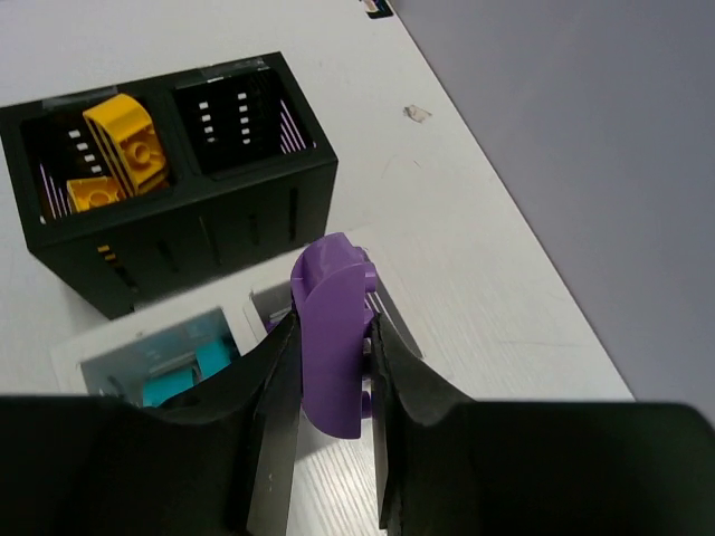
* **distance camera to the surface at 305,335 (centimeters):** 13.2
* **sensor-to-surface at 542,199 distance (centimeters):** 43.6
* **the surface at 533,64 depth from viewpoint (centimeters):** 39.3
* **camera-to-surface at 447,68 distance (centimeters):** 50.6
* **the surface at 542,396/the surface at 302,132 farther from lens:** surface at 542,396
